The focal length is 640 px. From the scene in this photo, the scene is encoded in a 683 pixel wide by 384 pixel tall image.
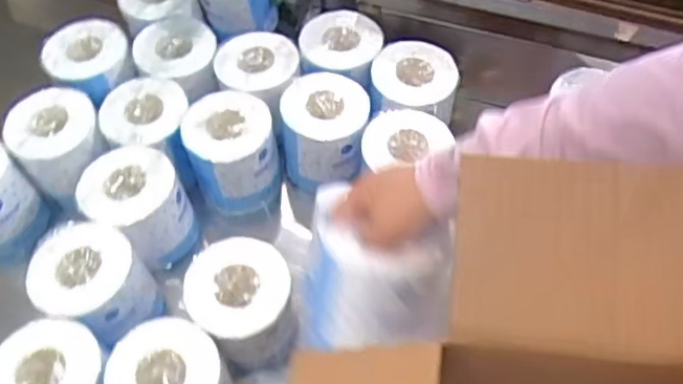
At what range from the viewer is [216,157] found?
26.52 inches

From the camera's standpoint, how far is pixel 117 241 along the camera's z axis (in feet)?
2.06

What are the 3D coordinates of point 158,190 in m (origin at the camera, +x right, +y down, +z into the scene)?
(-0.189, -0.002, 0.664)

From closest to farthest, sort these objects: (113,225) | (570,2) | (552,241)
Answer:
(552,241) → (113,225) → (570,2)

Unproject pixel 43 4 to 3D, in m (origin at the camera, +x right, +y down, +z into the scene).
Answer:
(-0.469, -0.294, 1.010)

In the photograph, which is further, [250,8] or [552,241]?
[250,8]

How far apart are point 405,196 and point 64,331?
329 mm

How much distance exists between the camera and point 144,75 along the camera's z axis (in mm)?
750

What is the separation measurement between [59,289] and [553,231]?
18.13 inches

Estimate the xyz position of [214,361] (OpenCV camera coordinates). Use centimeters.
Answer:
(-11.1, 14.7, 55.8)

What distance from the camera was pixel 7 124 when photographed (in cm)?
70.6

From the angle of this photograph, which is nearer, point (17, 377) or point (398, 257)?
point (398, 257)

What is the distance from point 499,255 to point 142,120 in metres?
0.49

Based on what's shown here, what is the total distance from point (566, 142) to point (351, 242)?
0.17 m

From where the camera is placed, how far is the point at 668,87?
373 mm

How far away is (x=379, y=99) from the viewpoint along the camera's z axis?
2.363 ft

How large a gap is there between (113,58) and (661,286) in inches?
25.61

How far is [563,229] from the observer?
13.58 inches

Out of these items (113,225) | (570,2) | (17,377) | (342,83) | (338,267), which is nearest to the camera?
(338,267)

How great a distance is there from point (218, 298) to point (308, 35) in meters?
0.35

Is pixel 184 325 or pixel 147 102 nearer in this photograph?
pixel 184 325

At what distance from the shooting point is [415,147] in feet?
2.24

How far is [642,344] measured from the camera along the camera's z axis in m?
0.33
